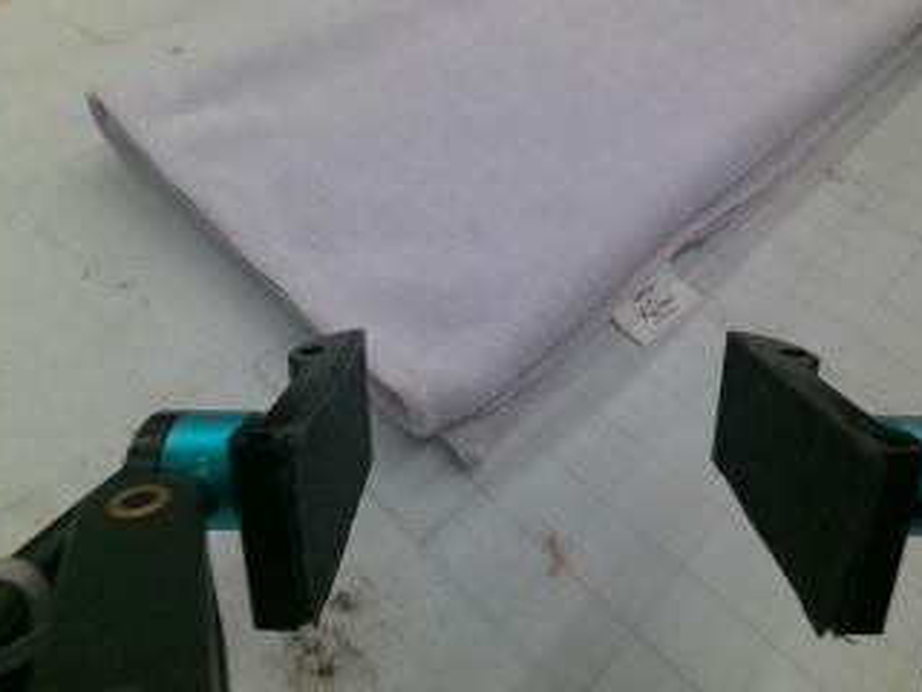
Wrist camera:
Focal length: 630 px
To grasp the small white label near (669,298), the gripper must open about 16mm.
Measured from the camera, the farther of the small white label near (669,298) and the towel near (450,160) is the towel.
